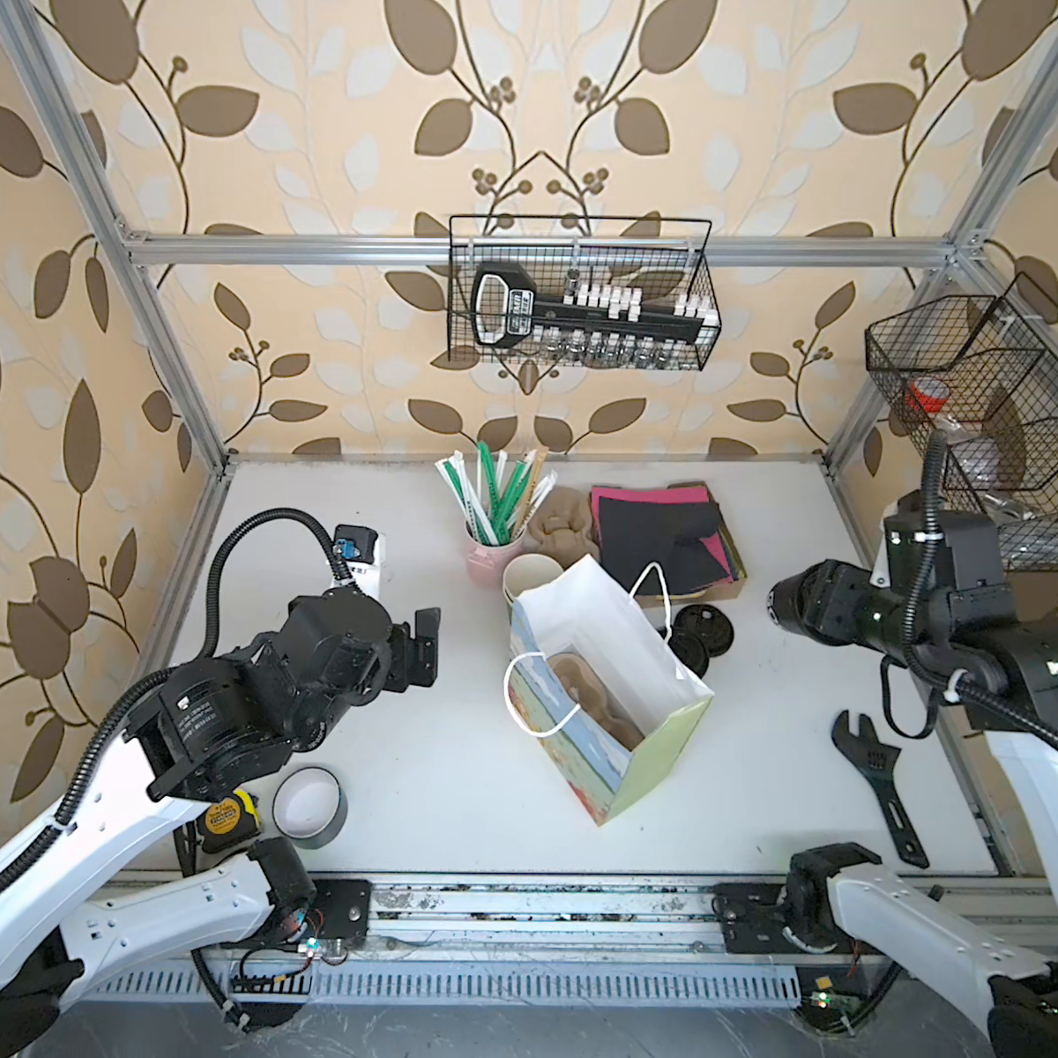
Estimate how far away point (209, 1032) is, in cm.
69.4
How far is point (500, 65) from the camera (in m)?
0.775
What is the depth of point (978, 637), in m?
0.420
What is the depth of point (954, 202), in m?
0.882
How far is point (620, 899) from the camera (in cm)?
76.9
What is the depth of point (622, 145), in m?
0.840
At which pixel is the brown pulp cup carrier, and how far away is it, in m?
(585, 686), 0.905 m
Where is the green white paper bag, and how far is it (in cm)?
(613, 699), 87.6 cm
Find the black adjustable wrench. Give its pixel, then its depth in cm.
(877, 760), 85.8 cm
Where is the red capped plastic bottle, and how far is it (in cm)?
(927, 393), 88.9 cm
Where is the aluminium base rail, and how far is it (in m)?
(350, 917), 0.750 m
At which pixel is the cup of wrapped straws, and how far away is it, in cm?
(495, 497), 99.1 cm
